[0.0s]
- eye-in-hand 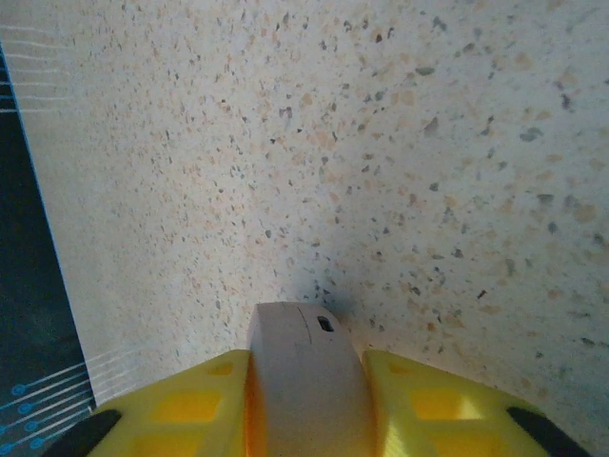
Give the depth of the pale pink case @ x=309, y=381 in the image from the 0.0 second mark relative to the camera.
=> 7.8 cm.
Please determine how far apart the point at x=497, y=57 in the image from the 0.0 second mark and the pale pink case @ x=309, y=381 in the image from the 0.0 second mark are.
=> 7.3 cm.
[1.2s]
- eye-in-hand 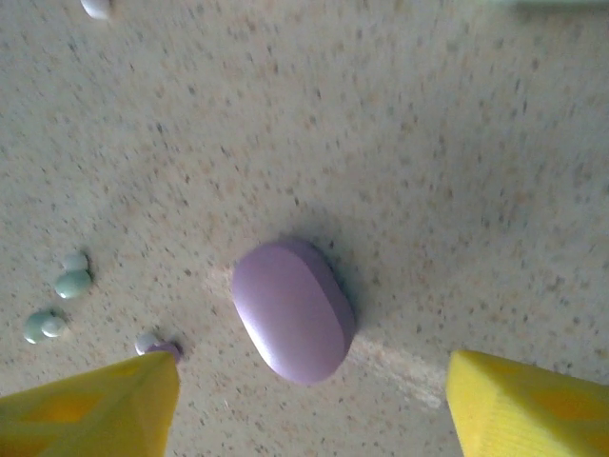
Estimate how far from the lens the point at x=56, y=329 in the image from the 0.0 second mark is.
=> 62.4 cm.
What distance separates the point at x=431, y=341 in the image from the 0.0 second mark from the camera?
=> 9.4 cm.
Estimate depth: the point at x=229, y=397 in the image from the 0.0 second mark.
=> 6.7 cm.
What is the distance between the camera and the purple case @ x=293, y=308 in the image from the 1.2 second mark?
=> 14.5 cm.
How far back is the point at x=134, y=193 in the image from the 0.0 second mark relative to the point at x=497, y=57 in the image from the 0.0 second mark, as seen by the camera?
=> 16.0 cm.
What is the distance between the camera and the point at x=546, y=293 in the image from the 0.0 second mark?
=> 7.2 cm.
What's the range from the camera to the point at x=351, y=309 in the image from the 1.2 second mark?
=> 15.7 cm.
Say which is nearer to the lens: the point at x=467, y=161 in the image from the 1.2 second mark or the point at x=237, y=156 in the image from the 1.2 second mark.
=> The point at x=467, y=161 in the image from the 1.2 second mark.
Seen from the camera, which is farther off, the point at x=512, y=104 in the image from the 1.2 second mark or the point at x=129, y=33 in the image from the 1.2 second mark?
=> The point at x=129, y=33 in the image from the 1.2 second mark.
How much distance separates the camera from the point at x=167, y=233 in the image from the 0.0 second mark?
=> 20.5 cm.
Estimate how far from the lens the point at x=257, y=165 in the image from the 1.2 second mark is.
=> 16.9 cm.
